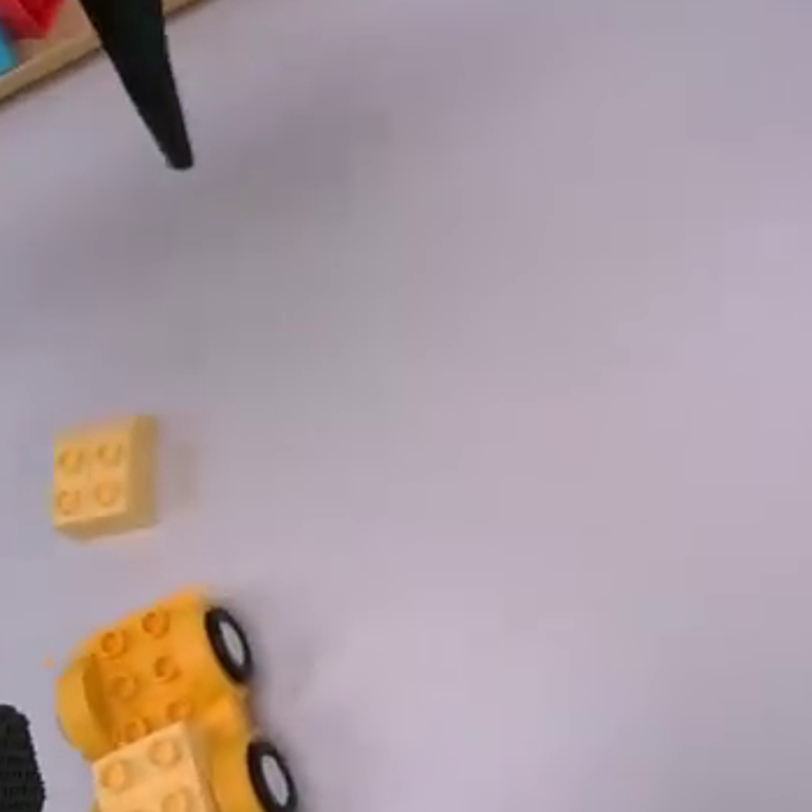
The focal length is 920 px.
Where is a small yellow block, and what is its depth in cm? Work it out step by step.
Position in the image: (103, 464)
Edges: (103, 424), (103, 533)
Size in pixels = 533 - 424 = 109 px
Actual size ~ 4.2 cm
Distance = focal length * actual size / size in pixels = 920 * 4.2 / 109 = 35.4 cm
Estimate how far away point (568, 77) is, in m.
0.403
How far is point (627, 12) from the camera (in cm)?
41.3
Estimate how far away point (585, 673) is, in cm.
30.0
